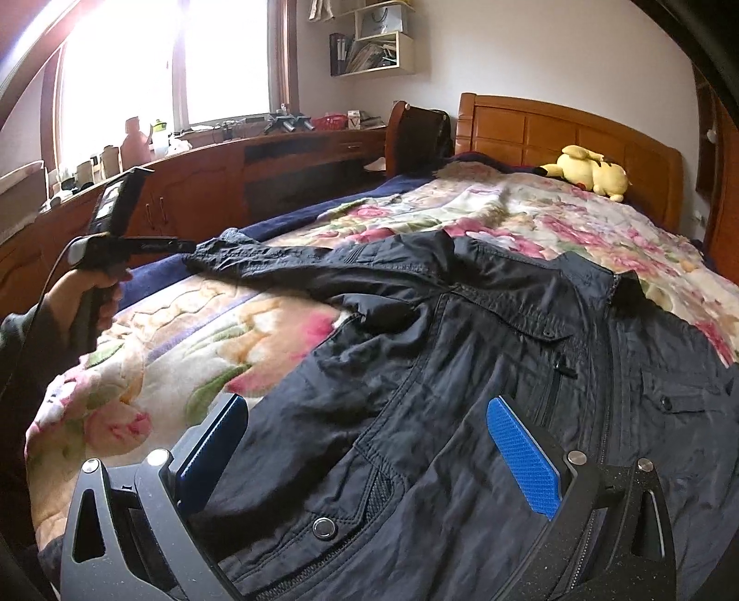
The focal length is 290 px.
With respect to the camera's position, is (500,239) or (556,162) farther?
(556,162)

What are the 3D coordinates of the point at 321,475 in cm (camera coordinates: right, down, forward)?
(-2.8, 10.0, 15.4)

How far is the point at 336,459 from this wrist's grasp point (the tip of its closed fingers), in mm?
70

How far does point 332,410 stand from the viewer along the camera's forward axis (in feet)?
0.631

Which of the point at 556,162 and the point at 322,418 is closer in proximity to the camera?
the point at 322,418

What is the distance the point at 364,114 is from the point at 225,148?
1240 millimetres

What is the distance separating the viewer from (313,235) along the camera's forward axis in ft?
1.726

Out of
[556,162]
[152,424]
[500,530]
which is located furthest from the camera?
[556,162]

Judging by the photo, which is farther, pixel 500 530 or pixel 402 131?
pixel 402 131

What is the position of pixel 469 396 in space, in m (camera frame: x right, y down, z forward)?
(0.078, 0.065, 0.202)

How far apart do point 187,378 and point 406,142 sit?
1.123 meters

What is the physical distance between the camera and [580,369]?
0.692ft

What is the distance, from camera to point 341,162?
137.9 centimetres

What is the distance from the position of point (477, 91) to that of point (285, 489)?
1.919 meters

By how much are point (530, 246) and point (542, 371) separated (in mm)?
350

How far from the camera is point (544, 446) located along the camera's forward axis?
0.235ft

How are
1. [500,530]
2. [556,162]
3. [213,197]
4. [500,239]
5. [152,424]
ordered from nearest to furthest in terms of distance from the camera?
[500,530]
[152,424]
[500,239]
[213,197]
[556,162]

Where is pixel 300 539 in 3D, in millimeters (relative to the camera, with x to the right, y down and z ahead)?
(-37, 125, 116)

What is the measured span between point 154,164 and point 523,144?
1.689 metres

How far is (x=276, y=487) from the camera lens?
0.137 m

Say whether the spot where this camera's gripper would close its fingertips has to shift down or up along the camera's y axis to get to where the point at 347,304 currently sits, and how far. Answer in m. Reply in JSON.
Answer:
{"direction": "up", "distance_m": 0.044}

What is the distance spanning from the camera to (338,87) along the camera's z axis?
1.531 meters

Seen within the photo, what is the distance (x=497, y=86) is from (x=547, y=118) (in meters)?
0.358

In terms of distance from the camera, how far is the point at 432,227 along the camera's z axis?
55.7 cm

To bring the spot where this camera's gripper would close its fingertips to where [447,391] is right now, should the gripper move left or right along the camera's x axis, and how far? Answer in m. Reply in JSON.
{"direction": "right", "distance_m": 0.061}

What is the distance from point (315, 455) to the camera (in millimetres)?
161

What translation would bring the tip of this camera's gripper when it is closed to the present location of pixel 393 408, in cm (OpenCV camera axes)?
(1.8, 3.3, 7.0)
